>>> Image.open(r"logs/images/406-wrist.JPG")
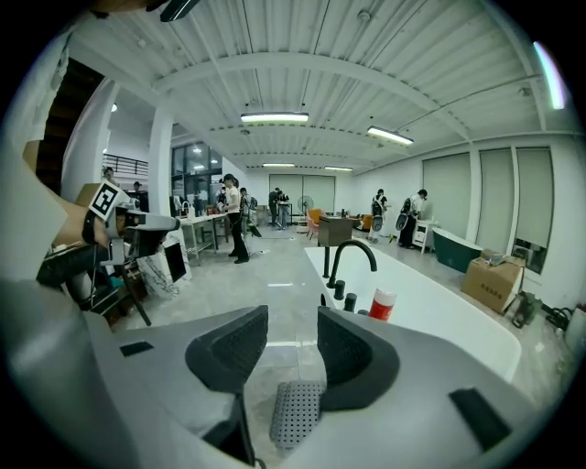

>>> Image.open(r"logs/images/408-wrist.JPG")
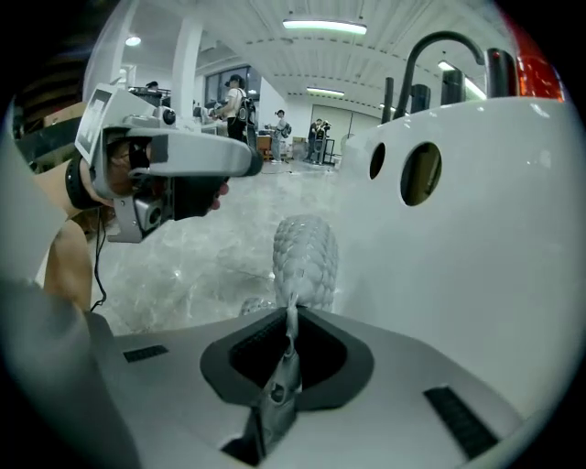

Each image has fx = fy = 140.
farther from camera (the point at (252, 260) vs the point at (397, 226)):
the point at (252, 260)
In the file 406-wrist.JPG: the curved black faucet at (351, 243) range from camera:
0.56 metres
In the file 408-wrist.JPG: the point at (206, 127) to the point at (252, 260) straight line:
2.21 metres
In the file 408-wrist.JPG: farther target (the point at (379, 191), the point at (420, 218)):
the point at (379, 191)
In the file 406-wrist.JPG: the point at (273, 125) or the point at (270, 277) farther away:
the point at (273, 125)
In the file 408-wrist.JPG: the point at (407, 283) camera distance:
0.17 metres
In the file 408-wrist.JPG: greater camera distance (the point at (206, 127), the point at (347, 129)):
the point at (347, 129)
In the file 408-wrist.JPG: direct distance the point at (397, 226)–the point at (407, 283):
0.11 metres
